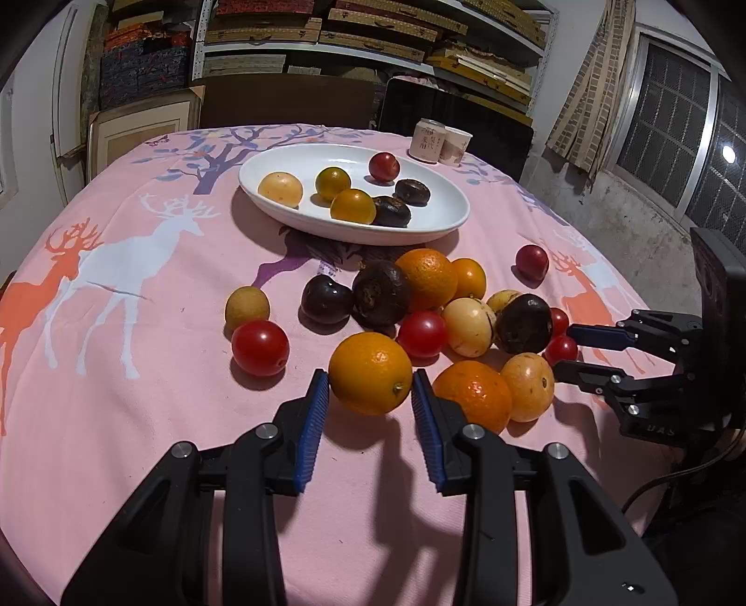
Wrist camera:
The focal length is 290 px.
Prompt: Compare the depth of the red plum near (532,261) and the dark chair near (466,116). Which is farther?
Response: the dark chair

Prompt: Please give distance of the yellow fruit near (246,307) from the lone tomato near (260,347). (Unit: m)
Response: ~0.031 m

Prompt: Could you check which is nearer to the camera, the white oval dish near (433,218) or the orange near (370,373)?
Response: the orange

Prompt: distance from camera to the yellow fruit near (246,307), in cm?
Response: ~14.9 cm

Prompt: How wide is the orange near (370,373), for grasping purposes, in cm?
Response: ~3.6 cm

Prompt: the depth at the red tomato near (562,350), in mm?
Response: ~179 mm

